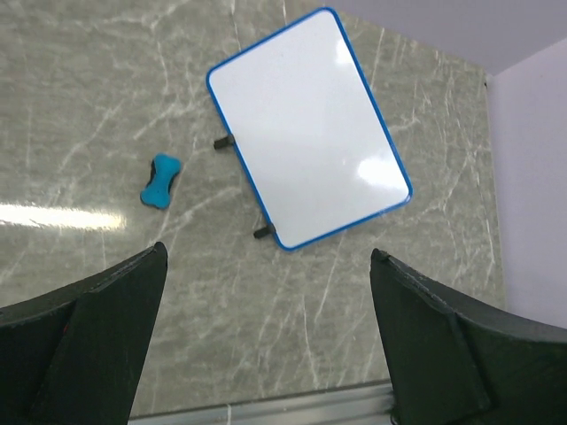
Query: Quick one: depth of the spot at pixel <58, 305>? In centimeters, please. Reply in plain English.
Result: The estimated depth of the spot at pixel <58, 305> from the camera is 8.2 centimeters.
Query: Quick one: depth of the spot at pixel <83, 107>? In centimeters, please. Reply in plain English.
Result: The estimated depth of the spot at pixel <83, 107> from the camera is 46.1 centimeters.
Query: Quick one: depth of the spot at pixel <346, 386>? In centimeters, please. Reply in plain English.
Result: The estimated depth of the spot at pixel <346, 386> from the camera is 56.9 centimeters.
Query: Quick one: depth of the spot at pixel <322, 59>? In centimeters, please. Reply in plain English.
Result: The estimated depth of the spot at pixel <322, 59> from the camera is 48.6 centimeters.
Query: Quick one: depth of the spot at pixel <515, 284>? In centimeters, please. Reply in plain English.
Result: The estimated depth of the spot at pixel <515, 284> from the camera is 80.7 centimeters.
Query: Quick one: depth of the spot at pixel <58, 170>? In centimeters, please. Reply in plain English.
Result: The estimated depth of the spot at pixel <58, 170> from the camera is 43.8 centimeters.
